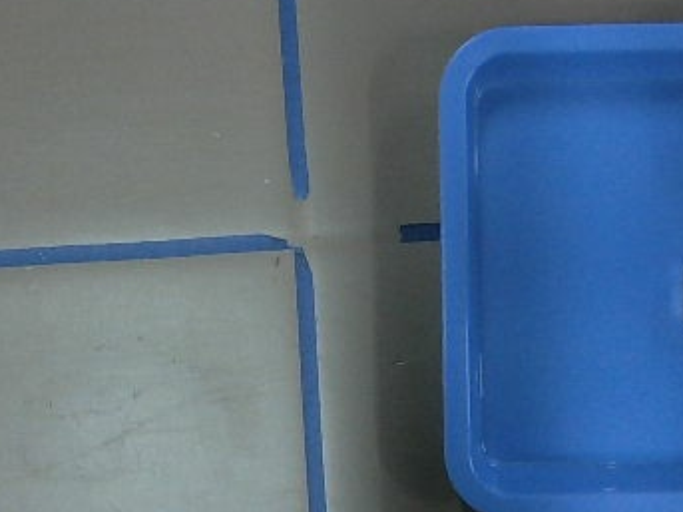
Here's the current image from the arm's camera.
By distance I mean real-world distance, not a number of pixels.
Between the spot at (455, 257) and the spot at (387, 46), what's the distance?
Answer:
~12.8 centimeters
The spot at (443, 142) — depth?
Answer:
~49.7 centimeters
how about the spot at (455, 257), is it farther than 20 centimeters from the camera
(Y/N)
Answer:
Y
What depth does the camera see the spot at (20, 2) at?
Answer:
~52.4 centimeters
